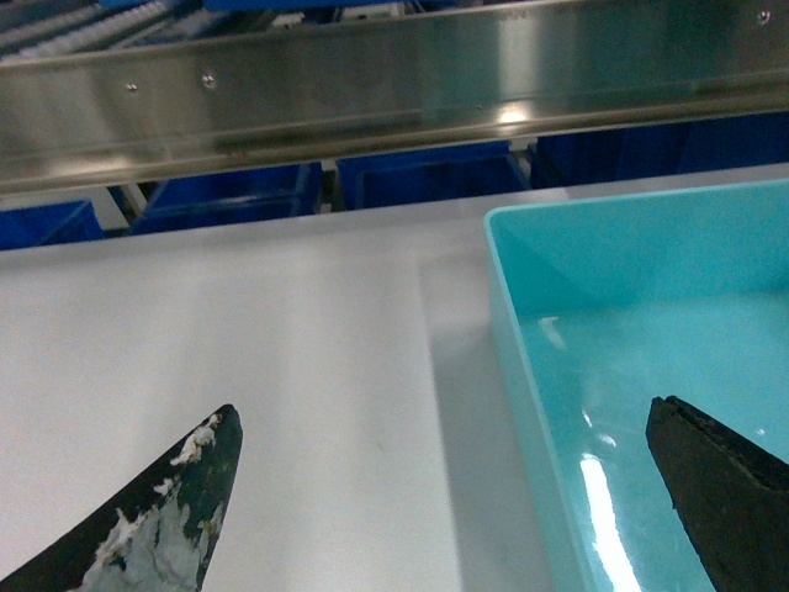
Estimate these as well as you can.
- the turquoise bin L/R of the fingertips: right
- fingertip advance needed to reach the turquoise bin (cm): 25
